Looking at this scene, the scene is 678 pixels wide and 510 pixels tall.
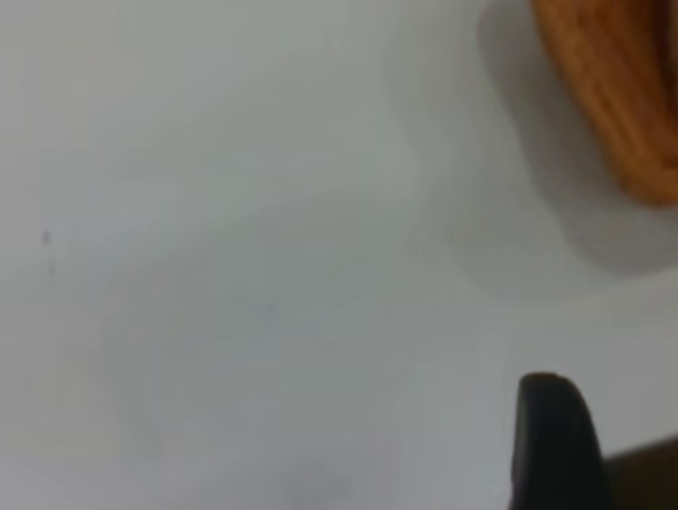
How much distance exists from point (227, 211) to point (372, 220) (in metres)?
0.08

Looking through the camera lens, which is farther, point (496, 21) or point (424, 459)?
point (496, 21)

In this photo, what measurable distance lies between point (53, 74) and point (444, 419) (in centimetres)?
30.4

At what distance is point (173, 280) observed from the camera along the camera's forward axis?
1.567 feet

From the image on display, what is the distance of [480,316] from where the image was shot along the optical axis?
0.45m

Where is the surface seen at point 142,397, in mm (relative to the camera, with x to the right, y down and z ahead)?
(-94, 68, 451)

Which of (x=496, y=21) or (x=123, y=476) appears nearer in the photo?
(x=123, y=476)

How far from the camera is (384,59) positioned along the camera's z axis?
0.53 metres

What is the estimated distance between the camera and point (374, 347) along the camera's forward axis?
451 mm

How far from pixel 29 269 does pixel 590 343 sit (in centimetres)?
28.9

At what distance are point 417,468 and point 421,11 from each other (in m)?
0.27

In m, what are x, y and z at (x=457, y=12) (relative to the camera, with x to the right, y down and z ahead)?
(0.071, -0.145, 0.543)

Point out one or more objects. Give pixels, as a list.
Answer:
- basket (599, 41)

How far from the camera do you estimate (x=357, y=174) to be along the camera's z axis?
0.50 meters

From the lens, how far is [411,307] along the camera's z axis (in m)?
0.46

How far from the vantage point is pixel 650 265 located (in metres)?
0.46

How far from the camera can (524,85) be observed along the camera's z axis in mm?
514
